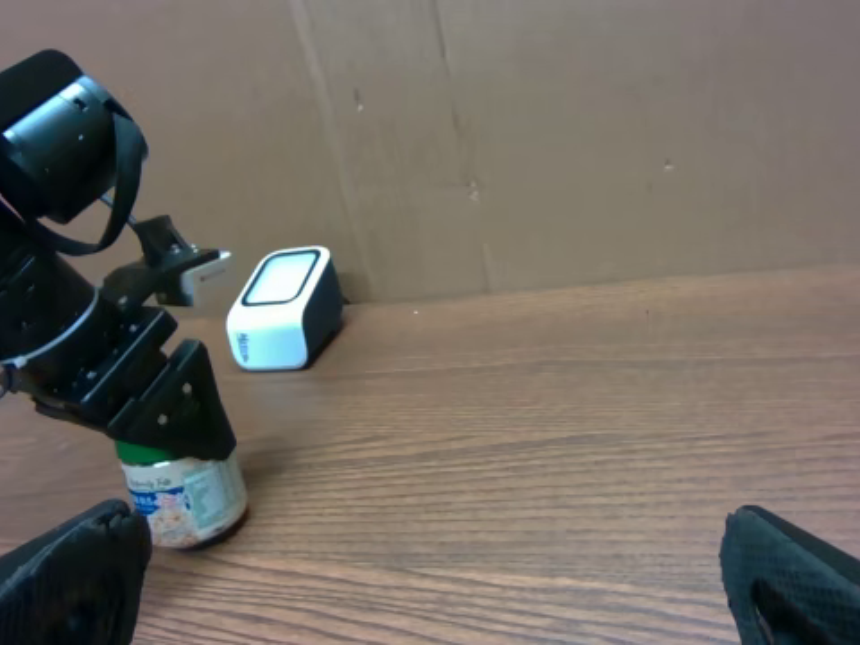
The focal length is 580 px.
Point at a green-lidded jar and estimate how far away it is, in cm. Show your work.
Location: (190, 500)
Endpoints: (132, 493), (246, 504)
Size in pixels = sqrt((246 - 132)**2 + (504 - 493)**2) = 115 px
Real size ~ 6.9 cm
Distance from the camera = focal length * real size / size in pixels = 580 * 6.9 / 115 = 34.8 cm
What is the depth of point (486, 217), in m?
0.618
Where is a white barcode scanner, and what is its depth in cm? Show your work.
Location: (282, 323)
Endpoints: (228, 317), (342, 302)
Size in pixels = sqrt((342 - 228)**2 + (317 - 302)**2) = 115 px
Real size ~ 11.7 cm
Distance from the camera = focal length * real size / size in pixels = 580 * 11.7 / 115 = 59.0 cm
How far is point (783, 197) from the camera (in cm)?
53.3
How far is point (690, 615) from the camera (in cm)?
26.7
